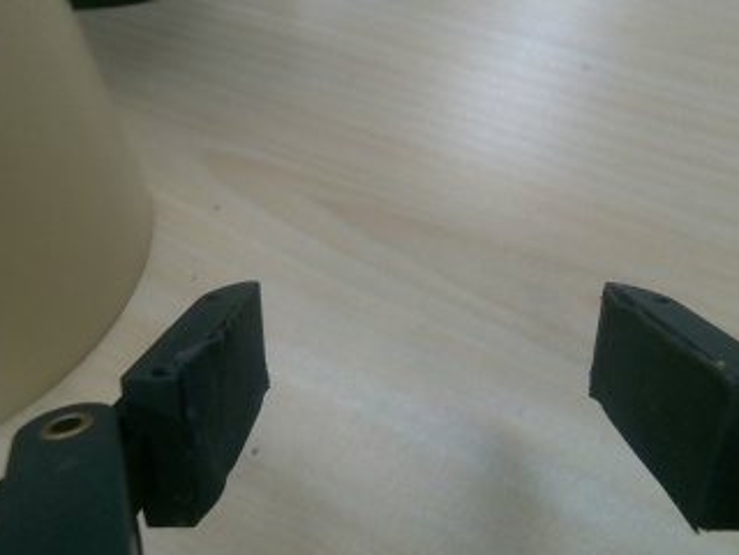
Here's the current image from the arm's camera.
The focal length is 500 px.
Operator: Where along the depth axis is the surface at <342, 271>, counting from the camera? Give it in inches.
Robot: 6.3 inches
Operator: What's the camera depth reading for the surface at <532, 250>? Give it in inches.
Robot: 6.4 inches
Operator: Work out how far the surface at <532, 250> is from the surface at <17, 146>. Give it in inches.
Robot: 5.6 inches
